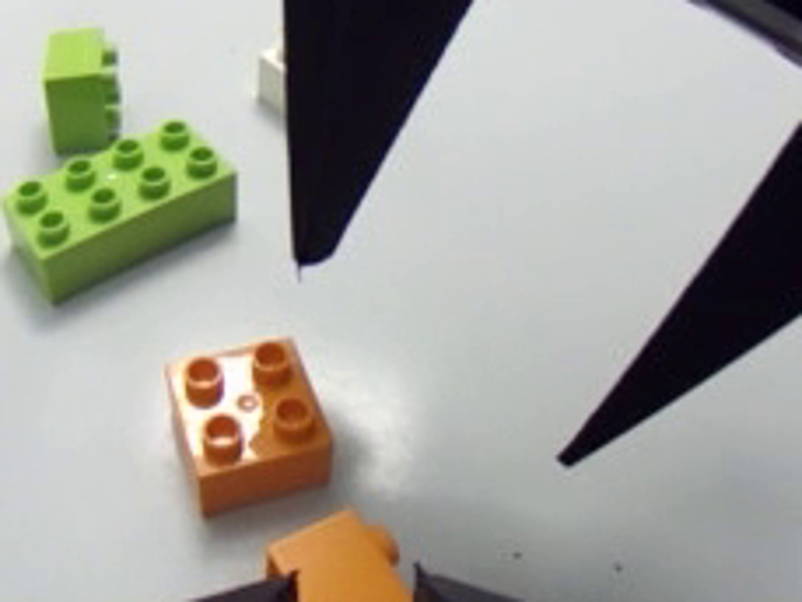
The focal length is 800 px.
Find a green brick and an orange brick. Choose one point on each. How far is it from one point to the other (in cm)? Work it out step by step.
Green brick: at (124, 201), depth ≈ 21.2 cm
Orange brick: at (250, 411), depth ≈ 17.7 cm
Difference in the image plane ≈ 7.0 cm
Depth difference = 21.2 - 17.7 = 3.5 cm
Straight-line distance = √(difference in the image plane² + depth difference²) = √(7.0² + 3.5²) = 7.8 cm
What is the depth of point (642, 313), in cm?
23.4
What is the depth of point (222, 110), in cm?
27.0
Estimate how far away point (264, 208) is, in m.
0.242
